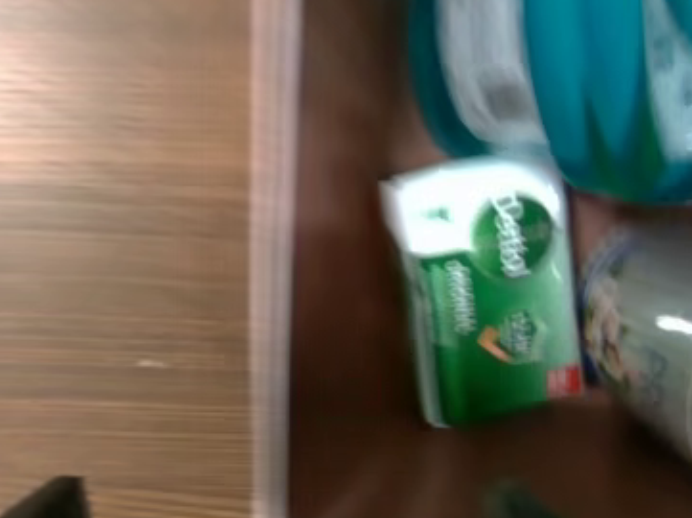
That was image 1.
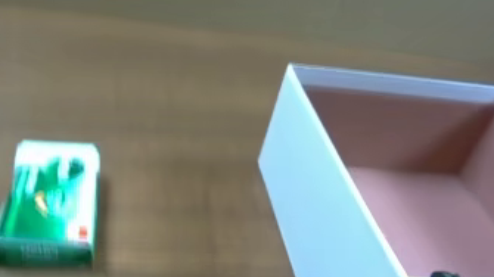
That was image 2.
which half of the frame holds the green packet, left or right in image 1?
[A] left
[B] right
[B]
